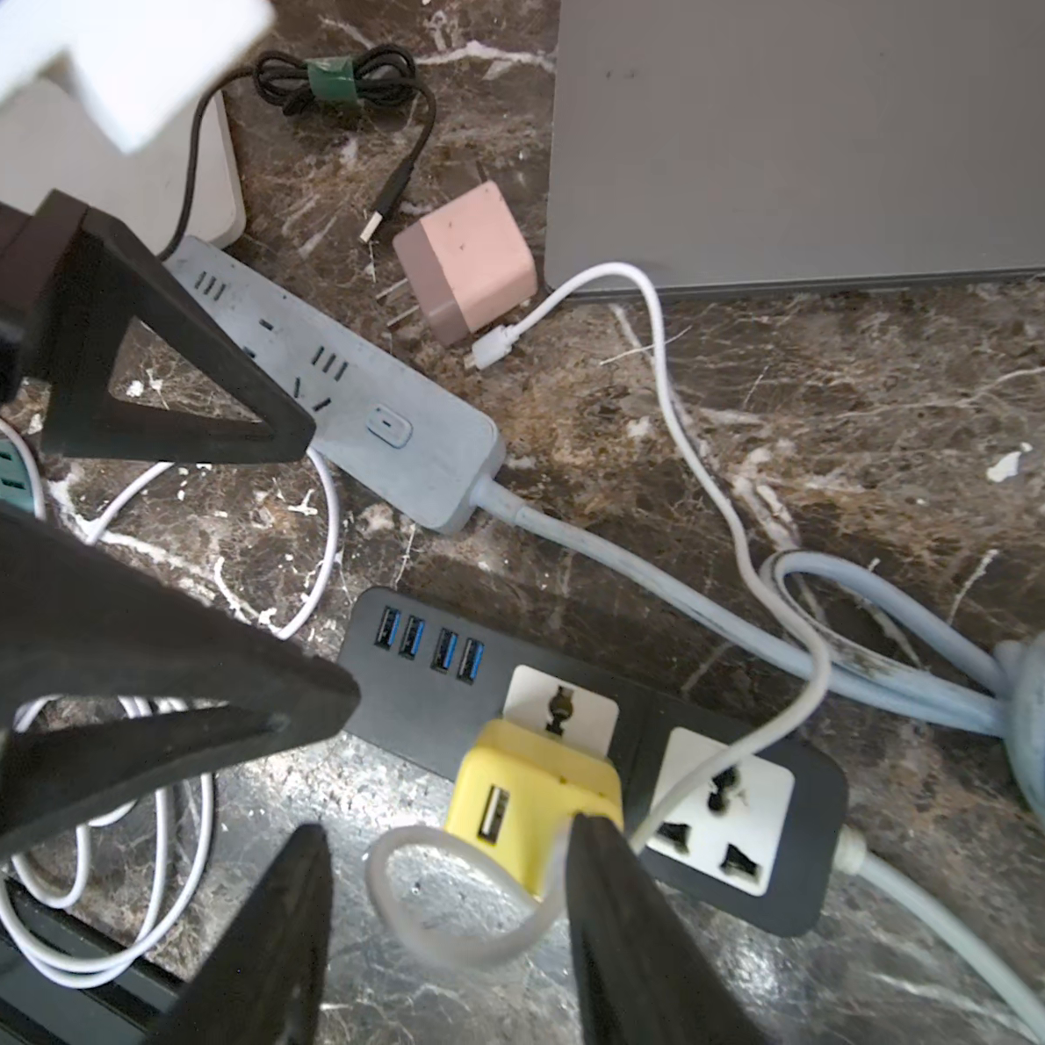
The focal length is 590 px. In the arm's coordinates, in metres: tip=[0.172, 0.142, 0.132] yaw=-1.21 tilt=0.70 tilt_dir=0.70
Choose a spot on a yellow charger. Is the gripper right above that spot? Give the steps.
Yellow charger: at (528, 779)
Going straight down, the gripper lands at: (511, 779)
Offset right in the image ≈ 0.004 m
Offset up in the image ≈ 0.001 m
Image right, in the arm's axes = (cos(yaw), sin(yaw)) = (cos(-1.21), sin(-1.21)) = (0.353, -0.936)
Image up, in the arm's axes = (-sin(yaw), cos(yaw)) = (0.936, 0.353)
Move = offset right × image right + offset up × image up = 0.004 × (0.353, -0.936) + 0.001 × (0.936, 0.353) = (0.002, -0.003) m
Target = tip + move = (0.172, 0.142) + (0.002, -0.003) = (0.174, 0.139) m
Length of the move = √(0.002² + (-0.003)²) = 0.004 m
Lined up (within 0.02 m)? 0.004 < 0.02, so yes
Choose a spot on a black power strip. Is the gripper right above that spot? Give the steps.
Black power strip: at (440, 669)
Going straight down, the gripper lands at: (511, 779)
Offset right in the image ≈ -0.032 m
Offset up in the image ≈ 0.022 m
Image right, in the arm's axes = (cos(yaw), sin(yaw)) = (cos(-1.21), sin(-1.21)) = (0.353, -0.936)
Image up, in the arm's axes = (-sin(yaw), cos(yaw)) = (0.936, 0.353)
Move = offset right × image right + offset up × image up = -0.032 × (0.353, -0.936) + 0.022 × (0.936, 0.353) = (0.009, 0.038) m
Target = tip + move = (0.172, 0.142) + (0.009, 0.038) = (0.181, 0.180) m
Length of the move = √(0.009² + 0.038²) = 0.039 m
Lined up (within 0.02 m)? 0.039 ≥ 0.02, so no
